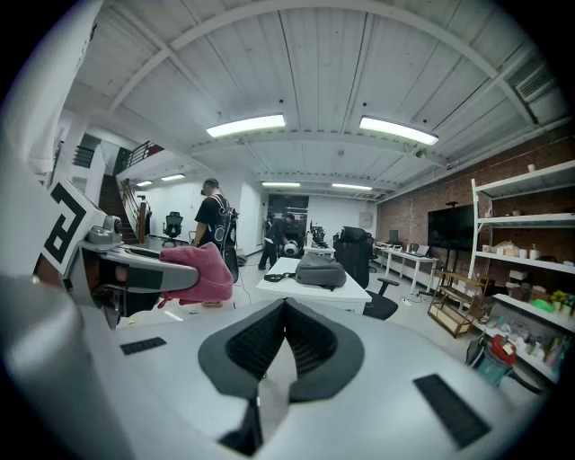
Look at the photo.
straight-line distance pixel 377,269 to the brick wall at pixel 408,224 = 6 feet
pixel 229,120–pixel 263,167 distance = 7 feet
the brick wall at pixel 408,224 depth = 10 feet
distance between pixel 316,282 and pixel 366,250 = 3 feet
point-to-point distance pixel 253,258–pixel 281,129 = 12 feet
pixel 229,120 distance from viewpoint = 6 feet
further back: pixel 316,282 or pixel 281,129 = pixel 281,129
pixel 377,269 depth (from camera) = 13 feet
